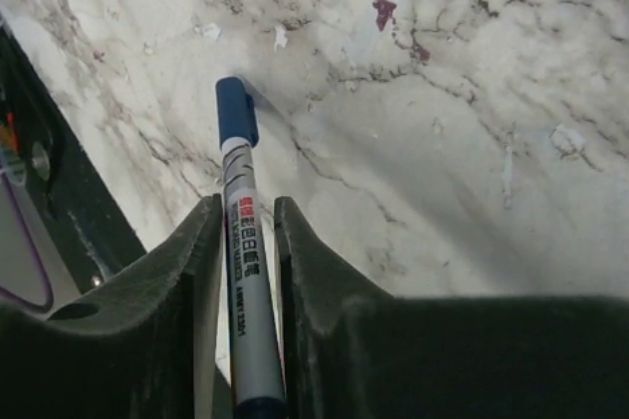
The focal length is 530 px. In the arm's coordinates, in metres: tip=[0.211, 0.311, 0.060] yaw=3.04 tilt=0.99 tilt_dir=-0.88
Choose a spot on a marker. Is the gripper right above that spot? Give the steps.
Marker: pixel (257, 374)
Spot straight below the gripper: (248, 208)
Error right in the picture ≈ 0.045 m
Error up in the picture ≈ -0.009 m
Picture right, in the arm's axes = (cos(yaw), sin(yaw)) = (cos(3.04), sin(3.04)) = (-0.995, 0.101)
Picture up, in the arm's axes = (-sin(yaw), cos(yaw)) = (-0.101, -0.995)
Move = error right · picture right + error up · picture up = 0.045 · (-0.995, 0.101) + (-0.009) · (-0.101, -0.995) = (-0.044, 0.013) m
Target = tip + move = (0.211, 0.311) + (-0.044, 0.013) = (0.167, 0.324) m
Distance to move = √((-0.044)² + 0.013²) = 0.046 m
Lined up (within 0.02 m)? 0.046 ≥ 0.02, so no
